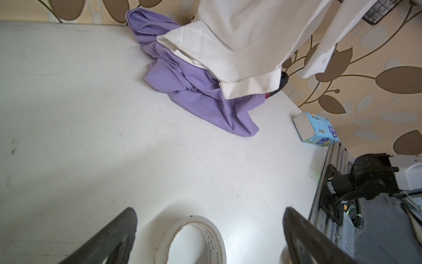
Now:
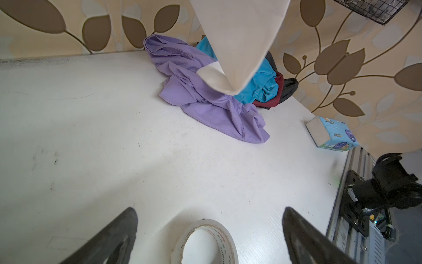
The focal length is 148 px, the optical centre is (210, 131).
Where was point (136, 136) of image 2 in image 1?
[116, 124]
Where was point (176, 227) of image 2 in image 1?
[161, 224]
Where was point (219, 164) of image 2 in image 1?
[208, 157]
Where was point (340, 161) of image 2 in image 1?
[321, 156]
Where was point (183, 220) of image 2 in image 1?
[169, 216]
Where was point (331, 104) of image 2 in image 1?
[316, 100]
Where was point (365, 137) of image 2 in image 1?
[343, 133]
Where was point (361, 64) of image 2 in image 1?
[348, 63]
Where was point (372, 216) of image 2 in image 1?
[345, 206]
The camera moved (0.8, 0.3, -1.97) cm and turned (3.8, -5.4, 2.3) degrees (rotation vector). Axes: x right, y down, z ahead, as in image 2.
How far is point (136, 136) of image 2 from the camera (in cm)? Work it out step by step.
Same point in image 1: (116, 124)
Lens distortion: small
Without the rotation = (116, 124) rotated by (-3.8, 5.4, -2.3) degrees = (135, 137)
Parallax in x = 135 - 136 = -1 px, too small to triangulate
Estimated depth ~ 31.5 cm
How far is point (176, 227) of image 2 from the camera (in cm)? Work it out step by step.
Same point in image 1: (161, 224)
Lens distortion: small, but non-square pixels can throw off triangulation
Estimated depth ~ 24.6 cm
